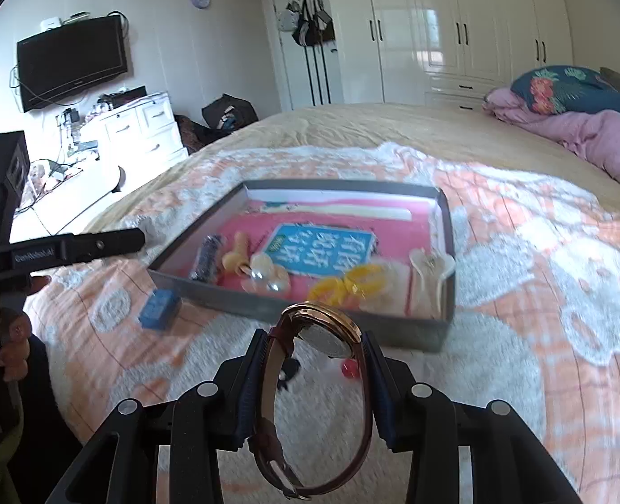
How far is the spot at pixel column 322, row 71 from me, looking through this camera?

110.5 inches from the camera.

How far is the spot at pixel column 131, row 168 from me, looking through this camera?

49.0 inches from the camera.

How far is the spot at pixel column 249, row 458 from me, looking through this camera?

5.3 inches from the camera.

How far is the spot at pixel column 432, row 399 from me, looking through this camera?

2.6 inches from the camera.

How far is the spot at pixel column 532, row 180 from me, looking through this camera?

15.8 inches from the camera.

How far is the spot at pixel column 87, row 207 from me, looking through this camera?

39.9 inches from the camera.

